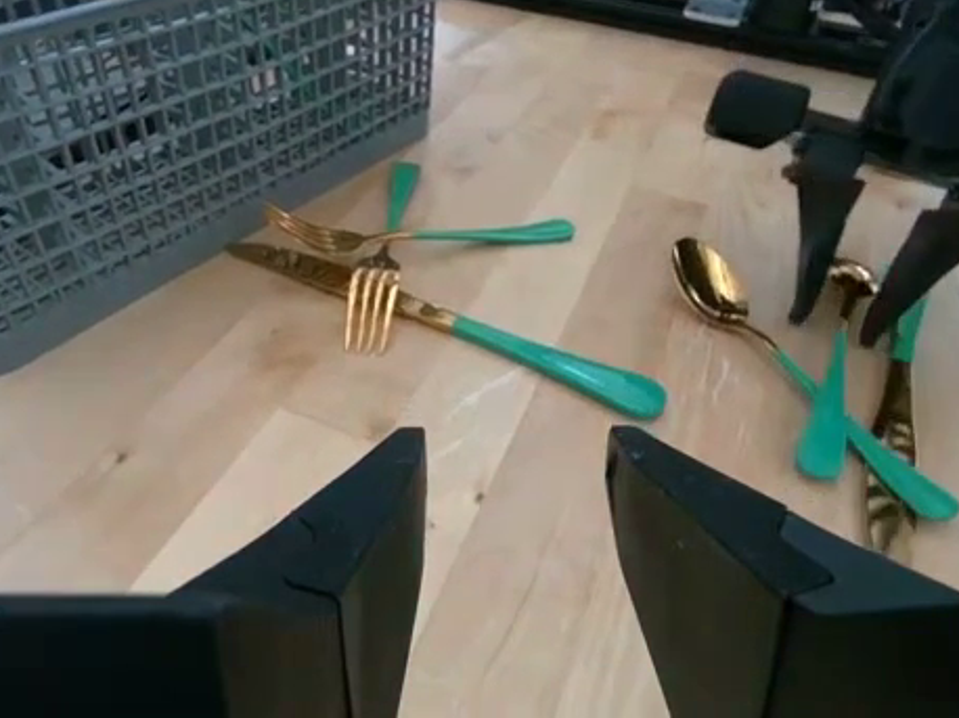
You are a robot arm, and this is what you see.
Looking at this frame, should the TCP go left to align with the basket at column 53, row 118? Answer: Yes.
how far in front of the tool tip is the spoon at column 712, row 289, along the approach
Give it in millimeters. Answer: Depth-wise, along the approach, the spoon at column 712, row 289 lies in front of the fingers by 224 millimeters.
Where does the teal handle at column 616, row 386 sit laterally compared with the fingertips? Give it in millimeters. Answer: The left-right offset of the teal handle at column 616, row 386 with respect to the end effector is 59 millimeters to the right.
Figure out whether the spoon at column 712, row 289 lies left or right of the hand. Answer: The lateral correction needed for the spoon at column 712, row 289 is to the right.
Which vertical adjustment, up or down in the camera picture, aims the jaws straight at the basket? Answer: In image space, the end effector points at the basket after moving up.
